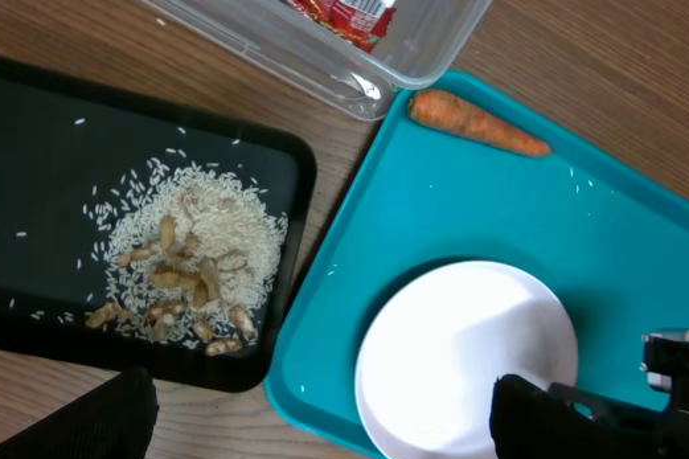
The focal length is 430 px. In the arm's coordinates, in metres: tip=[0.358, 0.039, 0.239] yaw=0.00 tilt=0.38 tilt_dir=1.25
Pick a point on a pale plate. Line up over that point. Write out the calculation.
Pale plate: pixel (472, 326)
Spot straight below the gripper: (284, 253)
Error right in the picture: about 0.149 m
Error up in the picture: about -0.057 m
Picture right, in the arm's axes = (cos(yaw), sin(yaw)) = (cos(0.00), sin(0.00)) = (1.000, 0.000)
Picture up, in the arm's axes = (-sin(yaw), cos(yaw)) = (0.000, 1.000)
Move = error right * picture right + error up * picture up = 0.149 * (1.000, 0.000) + (-0.057) * (0.000, 1.000) = (0.149, -0.057) m
New position = tip + move = (0.358, 0.039) + (0.149, -0.057) = (0.507, -0.018) m
Distance to move = sqrt(0.149^2 + (-0.057)^2) = 0.160 m
Lined up before moving (within 0.02 m)? 0.160 >= 0.02, so no
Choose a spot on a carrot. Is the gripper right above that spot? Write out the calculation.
Carrot: pixel (443, 111)
Spot straight below the gripper: (284, 253)
Error right in the picture: about 0.112 m
Error up in the picture: about 0.105 m
Picture right, in the arm's axes = (cos(yaw), sin(yaw)) = (cos(0.00), sin(0.00)) = (1.000, 0.000)
Picture up, in the arm's axes = (-sin(yaw), cos(yaw)) = (0.000, 1.000)
Move = error right * picture right + error up * picture up = 0.112 * (1.000, 0.000) + 0.105 * (0.000, 1.000) = (0.112, 0.105) m
New position = tip + move = (0.358, 0.039) + (0.112, 0.105) = (0.470, 0.144) m
Distance to move = sqrt(0.112^2 + 0.105^2) = 0.154 m
Lined up (within 0.02 m)? 0.154 >= 0.02, so no
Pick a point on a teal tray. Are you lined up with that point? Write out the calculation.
Teal tray: pixel (564, 216)
Spot straight below the gripper: (284, 253)
Error right in the picture: about 0.231 m
Error up in the picture: about 0.030 m
Picture right, in the arm's axes = (cos(yaw), sin(yaw)) = (cos(0.00), sin(0.00)) = (1.000, 0.000)
Picture up, in the arm's axes = (-sin(yaw), cos(yaw)) = (0.000, 1.000)
Move = error right * picture right + error up * picture up = 0.231 * (1.000, 0.000) + 0.030 * (0.000, 1.000) = (0.231, 0.030) m
New position = tip + move = (0.358, 0.039) + (0.231, 0.030) = (0.589, 0.069) m
Distance to move = sqrt(0.231^2 + 0.030^2) = 0.233 m
Lined up (within 0.02 m)? 0.233 >= 0.02, so no
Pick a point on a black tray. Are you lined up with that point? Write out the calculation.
Black tray: pixel (11, 105)
Spot straight below the gripper: (284, 253)
Error right in the picture: about -0.192 m
Error up in the picture: about 0.106 m
Picture right, in the arm's axes = (cos(yaw), sin(yaw)) = (cos(0.00), sin(0.00)) = (1.000, 0.000)
Picture up, in the arm's axes = (-sin(yaw), cos(yaw)) = (0.000, 1.000)
Move = error right * picture right + error up * picture up = -0.192 * (1.000, 0.000) + 0.106 * (0.000, 1.000) = (-0.192, 0.106) m
New position = tip + move = (0.358, 0.039) + (-0.192, 0.106) = (0.166, 0.145) m
Distance to move = sqrt((-0.192)^2 + 0.106^2) = 0.219 m
Lined up (within 0.02 m)? 0.219 >= 0.02, so no
